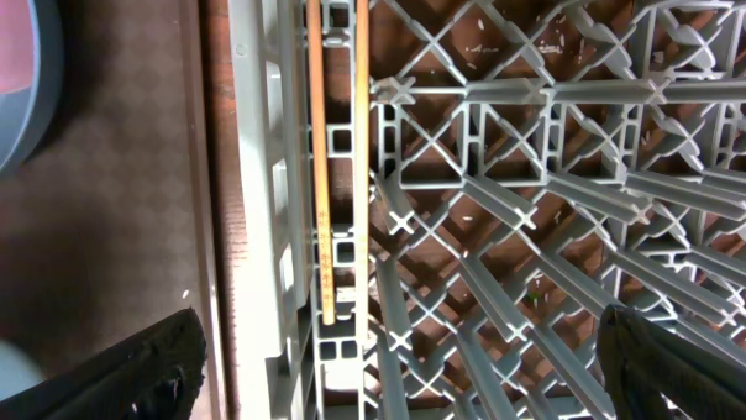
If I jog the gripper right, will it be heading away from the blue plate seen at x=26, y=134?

yes

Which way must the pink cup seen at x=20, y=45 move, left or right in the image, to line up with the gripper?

right

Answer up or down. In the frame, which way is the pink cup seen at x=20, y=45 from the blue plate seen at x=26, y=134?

up

